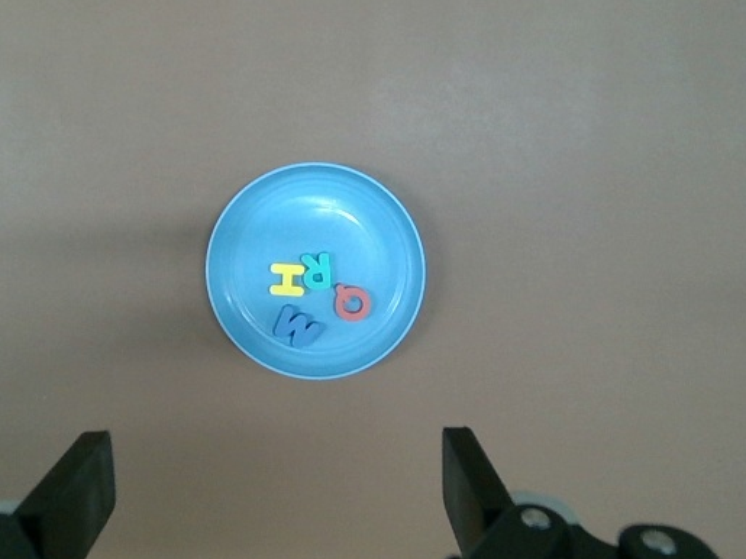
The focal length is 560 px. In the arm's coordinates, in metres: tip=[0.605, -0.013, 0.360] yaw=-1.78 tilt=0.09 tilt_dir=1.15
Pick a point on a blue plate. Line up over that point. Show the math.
Blue plate: pixel (317, 233)
Where the gripper would land: (336, 259)
Offset right in the image ≈ -0.016 m
Offset up in the image ≈ 0.024 m
Image right, in the arm's axes = (cos(yaw), sin(yaw)) = (cos(-1.78), sin(-1.78)) = (-0.208, -0.978)
Image up, in the arm's axes = (-sin(yaw), cos(yaw)) = (0.978, -0.208)
Move = offset right × image right + offset up × image up = -0.016 × (-0.208, -0.978) + 0.024 × (0.978, -0.208) = (0.027, 0.011) m
Goal = tip + move = (0.605, -0.013) + (0.027, 0.011) = (0.632, -0.002) m
Length of the move = √(0.027² + 0.011²) = 0.029 m
Lined up already (within 0.02 m)? 0.029 ≥ 0.02, so no
